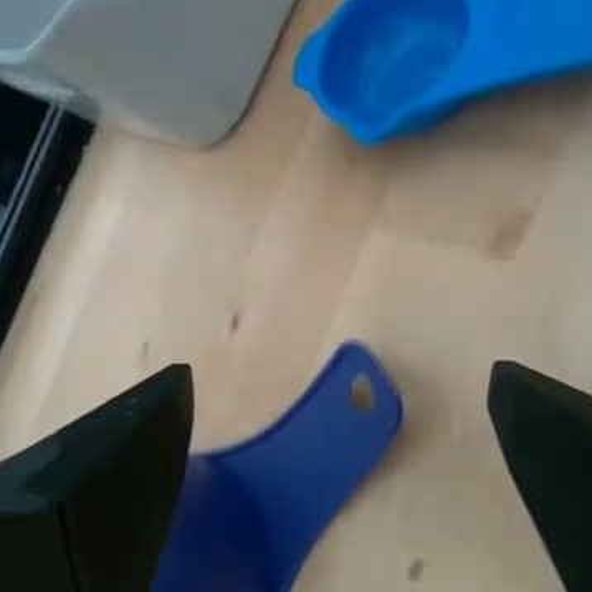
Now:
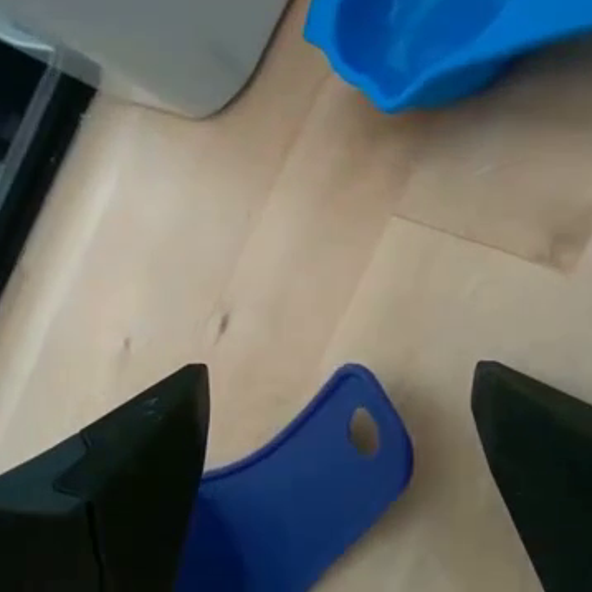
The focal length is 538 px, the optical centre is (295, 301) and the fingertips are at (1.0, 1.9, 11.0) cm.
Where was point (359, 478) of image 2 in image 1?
[357, 432]
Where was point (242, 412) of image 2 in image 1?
[255, 393]
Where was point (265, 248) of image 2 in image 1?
[267, 258]
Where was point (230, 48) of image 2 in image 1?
[228, 89]
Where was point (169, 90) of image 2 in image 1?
[169, 123]
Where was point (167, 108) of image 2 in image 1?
[168, 140]
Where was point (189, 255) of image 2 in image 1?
[198, 267]
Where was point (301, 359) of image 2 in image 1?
[304, 346]
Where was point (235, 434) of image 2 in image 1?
[251, 411]
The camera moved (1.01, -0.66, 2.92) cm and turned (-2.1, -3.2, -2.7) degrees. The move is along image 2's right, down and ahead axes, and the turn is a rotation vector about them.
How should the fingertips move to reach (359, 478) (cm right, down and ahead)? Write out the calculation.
In image 1: (357, 432)
Lens distortion: small
With the camera's turn undone = (357, 432) rotated by (2.1, 3.2, 2.7) degrees = (381, 416)
Disparity in y = 416 − 478 = -62 px
Pixels from centre = 416 − 301 = 115 px
Depth = (focal length × move down − pixels from centre × move ahead) / disparity = (538 × (-0.66) − 115 × 2.92) / (-62) = (-355.08 − 335.8) / (-62) = -690.88 / (-62) = 11.1 cm
Right of the camera = (x − centre x) × depth / focal length = (359 − 295) × 11.1 / 538 = 1.3 cm
Down from the camera = (y − centre y) × depth / focal length = (478 − 301) × 11.1 / 538 = 3.7 cm
From the fingertips = (right, down, depth) − fingertips = (1.3, 3.7, 11.1) − (1.0, 1.9, 11.0) = (0.3, 1.8, 0.1) cm
Is that point where the fingertips would close? maybe
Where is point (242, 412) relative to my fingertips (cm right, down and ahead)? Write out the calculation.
In image 1: (255, 393)
Lens distortion: small
With the camera's turn undone = (255, 393) rotated by (2.1, 3.2, 2.7) degrees = (281, 371)
Disparity in y = 371 − 412 = -41 px
Pixels from centre = 371 − 301 = 70 px
Depth = (focal length × move down − pixels from centre × move ahead) / disparity = (538 × (-0.66) − 70 × 2.92) / (-41) = (-355.08 − 204.4) / (-41) = -559.48 / (-41) = 13.6 cm
Right of the camera = (x − centre x) × depth / focal length = (242 − 295) × 13.6 / 538 = -1.3 cm
Down from the camera = (y − centre y) × depth / focal length = (412 − 301) × 13.6 / 538 = 2.8 cm
From the fingertips = (right, down, depth) − fingertips = (-1.3, 2.8, 13.6) − (1.0, 1.9, 11.0) = (-2.3, 0.9, 2.6) cm
Is that point where the fingertips would close? no
